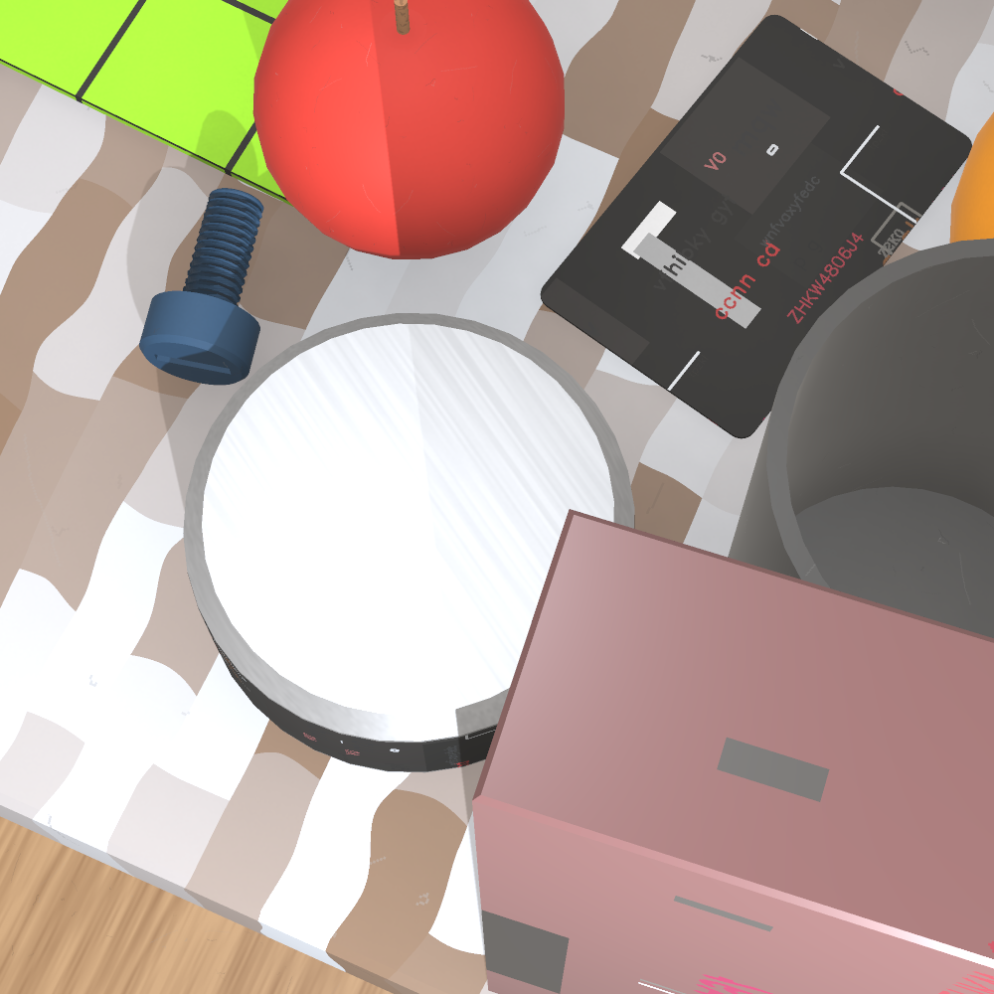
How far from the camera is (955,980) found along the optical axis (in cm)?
26.7

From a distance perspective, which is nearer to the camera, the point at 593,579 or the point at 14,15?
the point at 593,579

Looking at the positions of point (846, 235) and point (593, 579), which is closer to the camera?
point (593, 579)

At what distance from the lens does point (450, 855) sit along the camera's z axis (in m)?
0.438

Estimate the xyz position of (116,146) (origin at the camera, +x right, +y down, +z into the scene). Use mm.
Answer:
(-82, -75, 488)

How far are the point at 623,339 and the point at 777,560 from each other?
0.438 ft

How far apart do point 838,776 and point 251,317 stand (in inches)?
8.97

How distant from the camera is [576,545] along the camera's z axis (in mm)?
268

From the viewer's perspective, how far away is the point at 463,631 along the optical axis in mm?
417

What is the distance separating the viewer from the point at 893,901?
25.4 centimetres

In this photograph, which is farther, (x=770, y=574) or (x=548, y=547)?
(x=548, y=547)

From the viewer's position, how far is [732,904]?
267 mm

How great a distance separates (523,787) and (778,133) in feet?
0.856

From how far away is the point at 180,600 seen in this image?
455mm

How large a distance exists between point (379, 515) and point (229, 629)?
35 millimetres

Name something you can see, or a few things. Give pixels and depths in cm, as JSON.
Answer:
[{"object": "can", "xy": [392, 530], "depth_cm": 42.3}]

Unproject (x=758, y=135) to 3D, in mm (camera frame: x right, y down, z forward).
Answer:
(56, -77, 487)

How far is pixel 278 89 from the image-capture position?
1.433 feet
